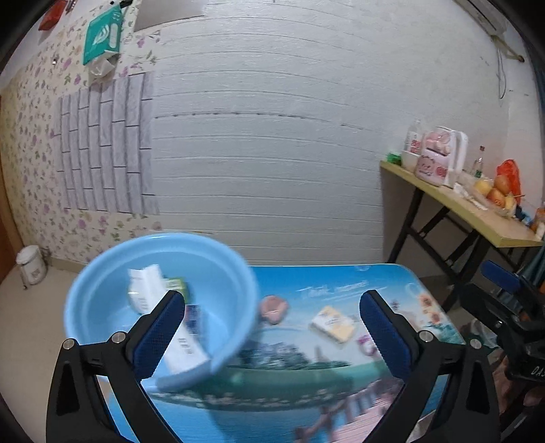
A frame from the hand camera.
**Question:** What distance separates the yellow-white packet seen at (336,324) from the camera? Use a full sentence.
**Answer:** The depth of the yellow-white packet seen at (336,324) is 27.9 cm.

**Question:** Camera-to-surface at (311,357) range? Use a full sentence.
**Answer:** The camera sees the surface at (311,357) at a depth of 25.0 cm.

**Question:** How far does the camera sit from the light blue basin seen at (102,300)? Use a full sentence.
**Answer:** The light blue basin seen at (102,300) sits 21.9 cm from the camera.

**Question:** Estimate the real-world distance between the surface at (428,191) and the light blue basin seen at (102,300). Use a full sentence.
**Answer:** Between the surface at (428,191) and the light blue basin seen at (102,300), the distance is 78.8 cm.

**Question:** Ranking the surface at (428,191) and the picture-printed table seen at (307,375) by distance from the camera, which comes out farther? Use a full sentence.
**Answer:** For the surface at (428,191) versus the picture-printed table seen at (307,375), the deeper object is the surface at (428,191).

**Question:** Can you estimate how far the yellow-white packet seen at (336,324) is from the picture-printed table seen at (307,375)? Use a full sentence.
**Answer:** The real-world distance between the picture-printed table seen at (307,375) and the yellow-white packet seen at (336,324) is approximately 8.9 cm.

